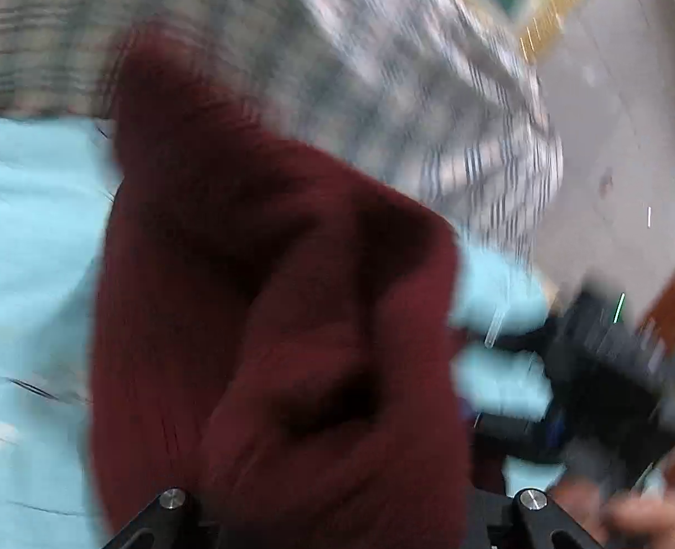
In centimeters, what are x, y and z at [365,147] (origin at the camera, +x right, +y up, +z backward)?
(4.1, 19.9, -50.8)

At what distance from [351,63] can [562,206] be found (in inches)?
54.38

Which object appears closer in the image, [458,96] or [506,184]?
[458,96]

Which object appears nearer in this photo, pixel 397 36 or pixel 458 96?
pixel 397 36

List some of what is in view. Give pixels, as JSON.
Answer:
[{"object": "dark red garment", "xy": [277, 333]}, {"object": "light blue bedsheet", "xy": [0, 306]}]

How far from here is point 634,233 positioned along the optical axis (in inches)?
51.46

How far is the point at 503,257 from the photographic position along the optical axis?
77.2 cm

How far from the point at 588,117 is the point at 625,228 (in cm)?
61.5

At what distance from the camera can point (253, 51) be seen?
34.1 cm

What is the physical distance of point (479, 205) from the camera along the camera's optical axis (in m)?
0.69

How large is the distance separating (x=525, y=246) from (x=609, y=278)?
1.15 m

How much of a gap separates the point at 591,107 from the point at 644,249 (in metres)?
0.81

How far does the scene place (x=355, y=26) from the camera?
15.07 inches

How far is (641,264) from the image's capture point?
4.382 feet

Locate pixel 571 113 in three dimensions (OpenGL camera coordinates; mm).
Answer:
(1049, 789, -1190)

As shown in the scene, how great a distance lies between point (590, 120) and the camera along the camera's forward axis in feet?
3.87

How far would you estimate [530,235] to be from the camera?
82.9 centimetres

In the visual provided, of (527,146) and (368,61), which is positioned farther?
(527,146)
